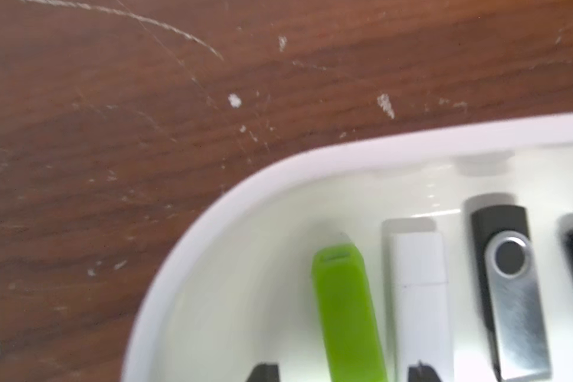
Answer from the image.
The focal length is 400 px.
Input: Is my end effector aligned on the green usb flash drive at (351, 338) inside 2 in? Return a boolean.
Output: True
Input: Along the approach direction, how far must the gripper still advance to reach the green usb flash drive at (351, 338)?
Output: 2.4 cm.
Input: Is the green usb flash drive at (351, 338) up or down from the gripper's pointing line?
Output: Down.
